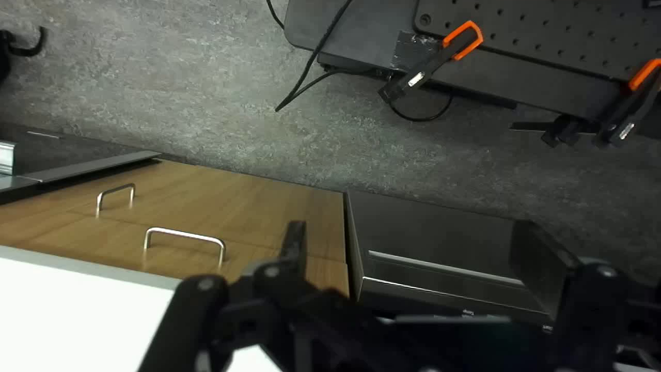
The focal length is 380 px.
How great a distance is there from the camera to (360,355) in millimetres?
77

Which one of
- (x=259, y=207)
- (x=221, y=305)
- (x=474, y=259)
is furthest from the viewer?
(x=259, y=207)

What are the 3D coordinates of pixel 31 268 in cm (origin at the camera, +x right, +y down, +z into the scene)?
(-31.5, 8.4, 39.6)

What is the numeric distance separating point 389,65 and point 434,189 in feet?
3.10

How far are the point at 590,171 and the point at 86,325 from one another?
146.7 centimetres

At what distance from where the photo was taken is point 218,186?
0.97 metres

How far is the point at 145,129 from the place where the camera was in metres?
1.30

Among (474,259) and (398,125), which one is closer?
(474,259)

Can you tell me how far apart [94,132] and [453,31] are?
1.31m

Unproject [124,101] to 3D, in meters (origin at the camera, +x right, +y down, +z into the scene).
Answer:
(-0.709, -0.293, 1.288)

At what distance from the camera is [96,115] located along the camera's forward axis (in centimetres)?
130.0

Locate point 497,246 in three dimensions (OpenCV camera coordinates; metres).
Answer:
(0.329, 0.117, 0.762)

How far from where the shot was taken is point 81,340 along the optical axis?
0.41m

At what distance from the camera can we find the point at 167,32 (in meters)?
1.24

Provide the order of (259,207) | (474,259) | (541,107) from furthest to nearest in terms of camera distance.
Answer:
(259,207) > (474,259) > (541,107)

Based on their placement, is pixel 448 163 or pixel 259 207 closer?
pixel 259 207

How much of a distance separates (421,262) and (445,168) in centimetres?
80.1

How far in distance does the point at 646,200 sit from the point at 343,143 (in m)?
1.07

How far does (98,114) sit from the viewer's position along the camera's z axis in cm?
129.9

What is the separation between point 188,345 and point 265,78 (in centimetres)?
126.0

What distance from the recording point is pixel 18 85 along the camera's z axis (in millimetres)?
1286

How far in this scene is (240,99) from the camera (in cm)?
127.7

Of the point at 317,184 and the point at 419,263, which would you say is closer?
the point at 419,263
